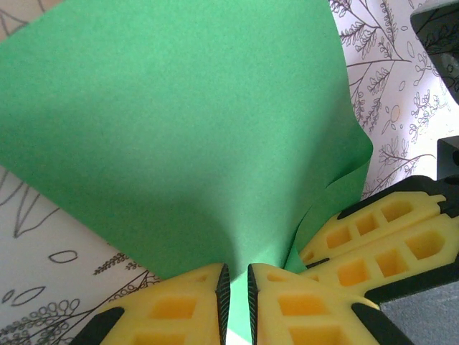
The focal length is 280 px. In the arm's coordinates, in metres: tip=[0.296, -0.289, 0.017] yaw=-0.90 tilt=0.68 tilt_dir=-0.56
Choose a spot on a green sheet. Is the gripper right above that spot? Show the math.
Green sheet: pixel (187, 126)
Where the gripper would land: (232, 271)
Gap right in the picture ≈ -0.015 m
Gap up in the picture ≈ 0.050 m
Picture right, in the arm's axes = (cos(yaw), sin(yaw)) = (cos(-0.90), sin(-0.90)) = (0.622, -0.783)
Picture up, in the arm's axes = (-sin(yaw), cos(yaw)) = (0.783, 0.622)
Move = gap right · picture right + gap up · picture up = -0.015 · (0.622, -0.783) + 0.050 · (0.783, 0.622) = (0.030, 0.043) m
New position = tip + move = (0.296, -0.289) + (0.030, 0.043) = (0.326, -0.246) m
Distance to move = √(0.030² + 0.043²) = 0.052 m
Lined up (within 0.02 m)? 0.052 ≥ 0.02, so no
